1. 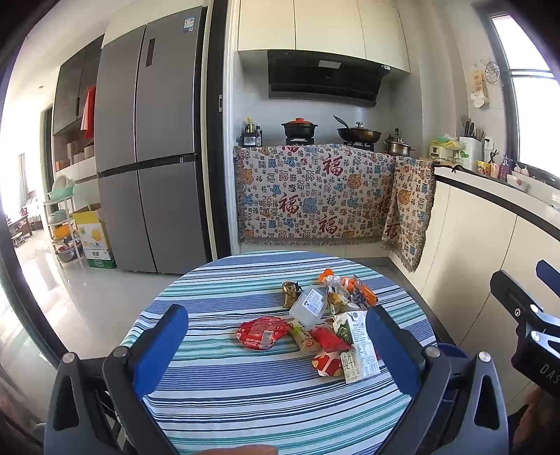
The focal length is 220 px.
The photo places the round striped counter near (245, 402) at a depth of 26.3 centimetres.
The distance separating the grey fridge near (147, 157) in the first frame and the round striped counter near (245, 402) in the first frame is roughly 132.2 centimetres.
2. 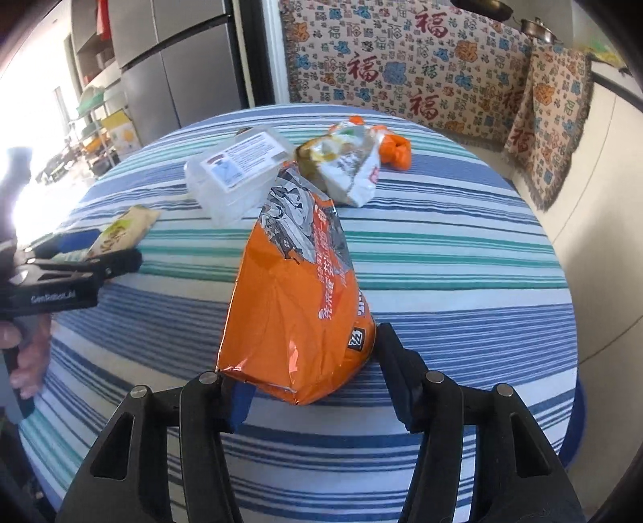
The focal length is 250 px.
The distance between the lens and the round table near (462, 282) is 14.2 centimetres.
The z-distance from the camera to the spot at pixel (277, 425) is 9.7 centimetres.
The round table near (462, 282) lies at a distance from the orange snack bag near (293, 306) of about 12.2 centimetres.
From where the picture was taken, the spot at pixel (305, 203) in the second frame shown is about 9.2 centimetres away.
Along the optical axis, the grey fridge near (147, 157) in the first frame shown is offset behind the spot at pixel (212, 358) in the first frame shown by 71.9 centimetres.
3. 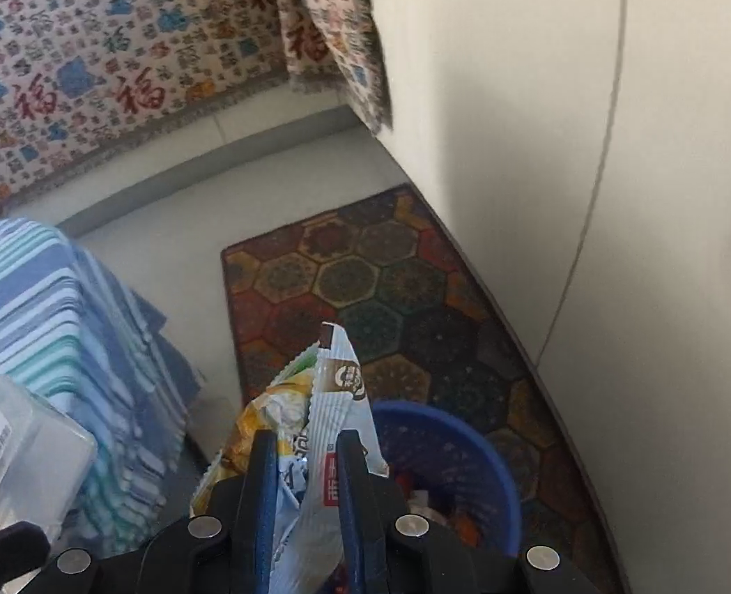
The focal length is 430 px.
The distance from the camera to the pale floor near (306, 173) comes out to 109.8 centimetres.
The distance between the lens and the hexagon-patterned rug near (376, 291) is 81.9 centimetres.
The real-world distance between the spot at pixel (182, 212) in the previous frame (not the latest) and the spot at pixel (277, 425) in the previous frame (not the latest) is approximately 19.2 centimetres.
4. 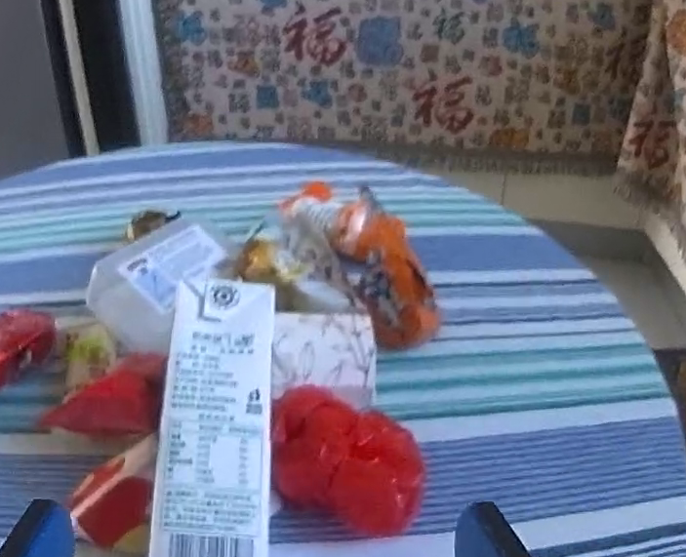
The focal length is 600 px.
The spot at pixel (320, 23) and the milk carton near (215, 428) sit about 100.3 centimetres from each other.
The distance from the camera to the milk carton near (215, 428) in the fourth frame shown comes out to 19.5 centimetres.
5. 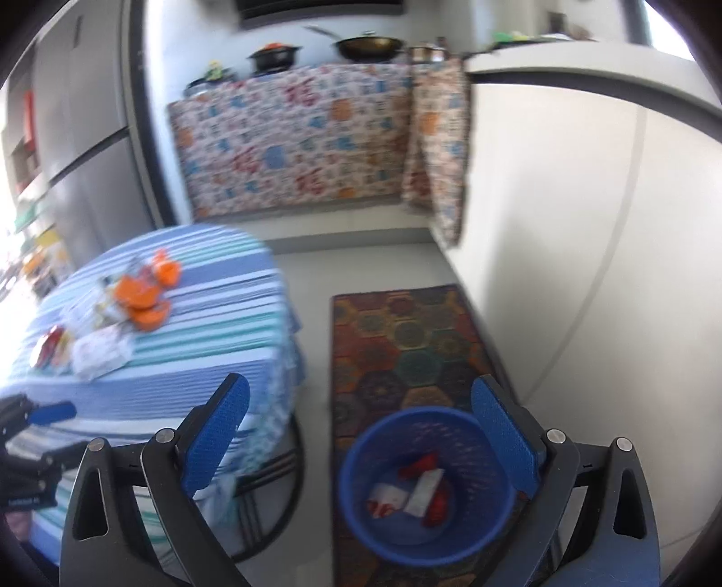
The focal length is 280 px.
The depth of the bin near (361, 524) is 27.4 centimetres.
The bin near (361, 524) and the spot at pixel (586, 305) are 45.0 centimetres apart.
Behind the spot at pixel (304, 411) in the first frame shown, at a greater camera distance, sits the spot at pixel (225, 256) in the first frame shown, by 105.3 centimetres.
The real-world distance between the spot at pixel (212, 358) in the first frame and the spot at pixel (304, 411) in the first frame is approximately 18.7 centimetres.
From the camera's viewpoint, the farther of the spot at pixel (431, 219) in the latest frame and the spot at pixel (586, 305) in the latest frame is the spot at pixel (431, 219) in the latest frame.
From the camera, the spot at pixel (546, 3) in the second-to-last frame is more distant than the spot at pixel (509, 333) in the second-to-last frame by 62.9 centimetres.
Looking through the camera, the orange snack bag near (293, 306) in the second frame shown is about 7.2 centimetres away.
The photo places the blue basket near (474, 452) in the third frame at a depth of 38.2 centimetres.
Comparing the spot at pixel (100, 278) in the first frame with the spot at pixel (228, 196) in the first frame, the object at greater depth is the spot at pixel (100, 278) in the first frame.
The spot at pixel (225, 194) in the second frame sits 16.0 centimetres from the camera.
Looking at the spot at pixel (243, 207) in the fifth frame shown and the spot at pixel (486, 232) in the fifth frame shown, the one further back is the spot at pixel (243, 207) in the fifth frame shown.
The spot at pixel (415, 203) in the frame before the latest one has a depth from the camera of 50.7 centimetres.
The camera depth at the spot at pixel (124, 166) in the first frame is 107.3 centimetres.
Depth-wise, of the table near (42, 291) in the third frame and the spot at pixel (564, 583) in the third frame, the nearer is the spot at pixel (564, 583) in the third frame.
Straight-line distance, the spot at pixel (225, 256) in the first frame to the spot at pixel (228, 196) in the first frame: 37.2 centimetres.
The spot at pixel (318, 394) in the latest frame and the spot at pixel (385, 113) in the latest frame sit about 94.9 centimetres from each other.
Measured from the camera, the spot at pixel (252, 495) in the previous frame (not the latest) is 18.4 centimetres away.
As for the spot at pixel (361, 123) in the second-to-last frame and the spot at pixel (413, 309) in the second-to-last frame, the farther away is the spot at pixel (361, 123) in the second-to-last frame.
